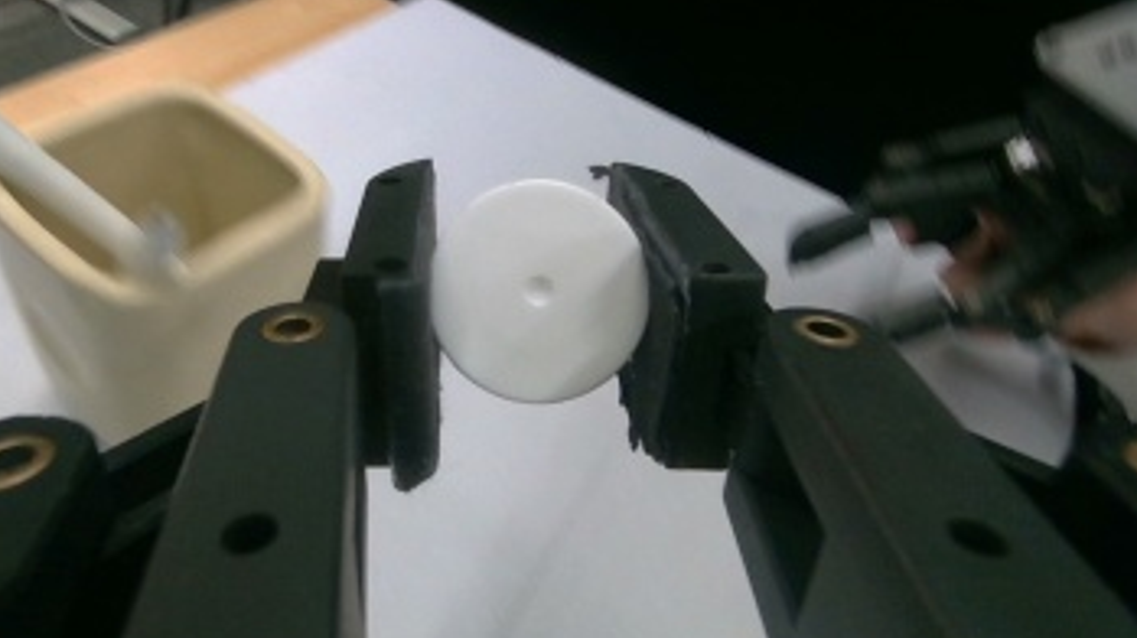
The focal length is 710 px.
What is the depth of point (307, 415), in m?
0.065
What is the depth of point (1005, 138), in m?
0.317
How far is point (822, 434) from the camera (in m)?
0.065
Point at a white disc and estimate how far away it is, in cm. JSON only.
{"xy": [542, 284], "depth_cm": 9.8}
